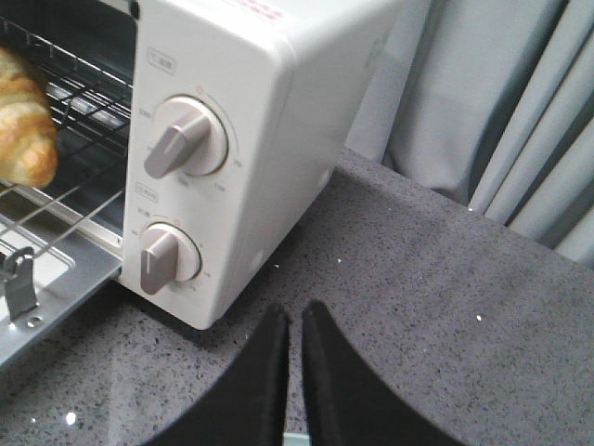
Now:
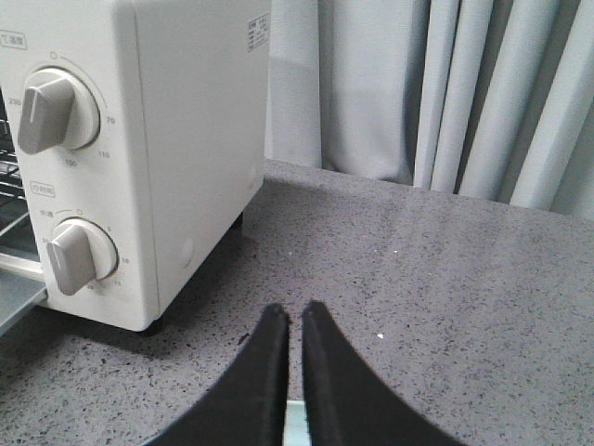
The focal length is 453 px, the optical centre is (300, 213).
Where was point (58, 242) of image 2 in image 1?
[153, 252]
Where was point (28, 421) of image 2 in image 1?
[85, 389]
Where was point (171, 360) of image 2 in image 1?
[217, 355]
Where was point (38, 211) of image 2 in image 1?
[135, 207]
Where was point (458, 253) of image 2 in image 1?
[499, 300]
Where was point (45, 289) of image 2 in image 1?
[120, 266]
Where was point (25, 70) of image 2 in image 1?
[165, 92]
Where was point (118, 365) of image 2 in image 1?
[169, 348]
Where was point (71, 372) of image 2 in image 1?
[127, 345]
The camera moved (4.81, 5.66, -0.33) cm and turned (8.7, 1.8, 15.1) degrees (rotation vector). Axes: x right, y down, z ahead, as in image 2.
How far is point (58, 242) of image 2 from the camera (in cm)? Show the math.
In image 1: (153, 252)
Lens distortion: small
With the camera's turn undone = (153, 252) rotated by (-8.7, -1.8, -15.1) degrees = (157, 364)
Shift in y = 364 - 242 = 122 px
Pixels from centre = 364 - 213 = 151 px
Depth = (focal length × move down - pixels from centre × move ahead) / shift = (453 × 5.66 - 151 × (-0.33)) / 122 = (2563.98 - (-49.83)) / 122 = 2613.81 / 122 = 21.4 cm
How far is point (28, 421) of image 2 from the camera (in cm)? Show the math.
In image 1: (85, 389)
Lens distortion: small
With the camera's turn undone = (85, 389) rotated by (-8.7, -1.8, -15.1) degrees = (117, 536)
Shift in y = 536 - 421 = 115 px
Pixels from centre = 536 - 213 = 323 px
Depth = (focal length × move down - pixels from centre × move ahead) / shift = (453 × 5.66 - 323 × (-0.33)) / 115 = (2563.98 - (-106.59)) / 115 = 2670.57 / 115 = 23.2 cm
